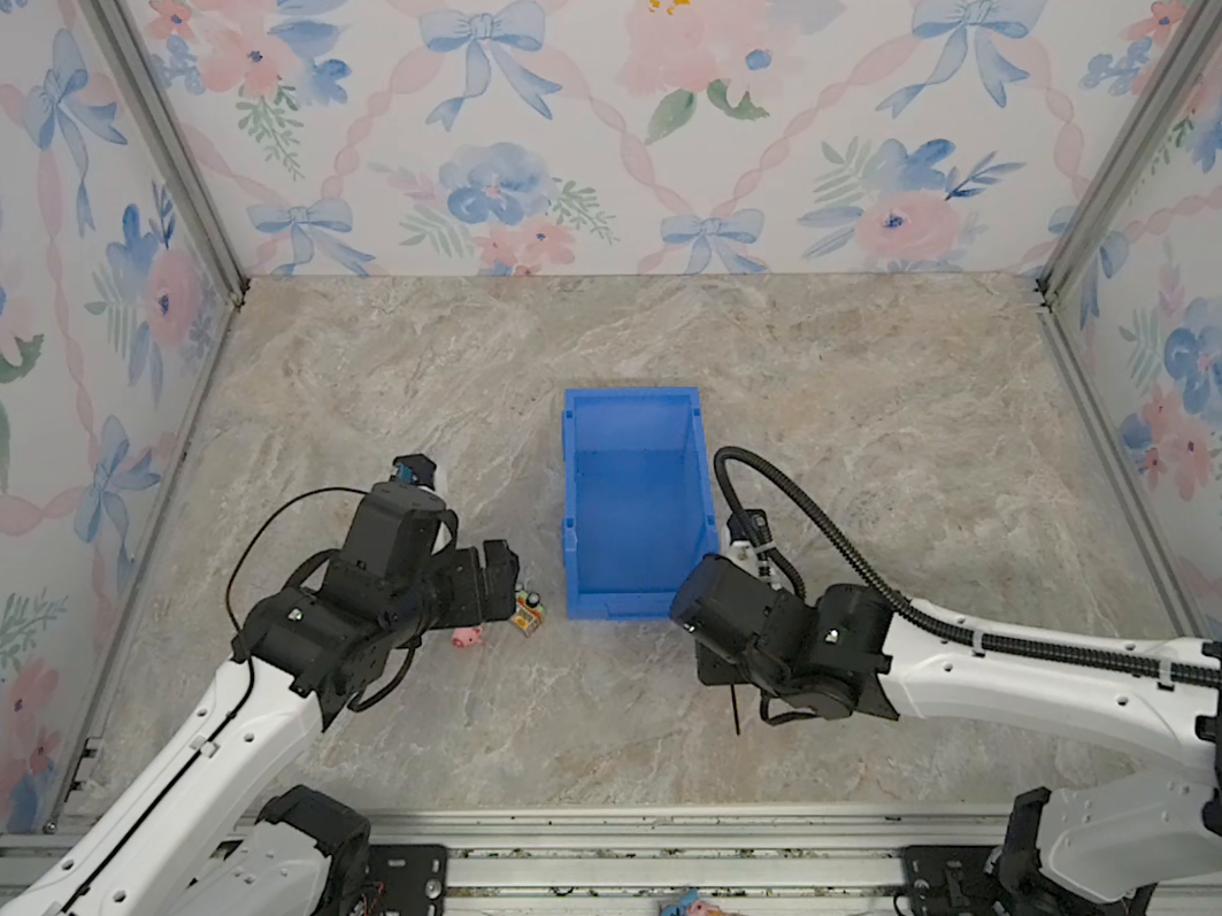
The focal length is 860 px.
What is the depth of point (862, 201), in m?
1.155
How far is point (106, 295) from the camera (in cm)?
95.8
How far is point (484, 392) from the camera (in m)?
1.103
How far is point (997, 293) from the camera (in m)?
1.211
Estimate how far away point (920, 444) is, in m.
1.059
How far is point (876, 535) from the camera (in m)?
0.978
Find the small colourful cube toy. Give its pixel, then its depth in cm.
(529, 615), 89.4 cm
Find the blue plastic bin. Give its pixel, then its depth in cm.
(636, 463), 103.1 cm
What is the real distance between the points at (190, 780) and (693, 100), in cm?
86.7
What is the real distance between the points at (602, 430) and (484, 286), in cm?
29.0
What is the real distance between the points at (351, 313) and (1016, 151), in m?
0.903
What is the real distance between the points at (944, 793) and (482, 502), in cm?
55.9
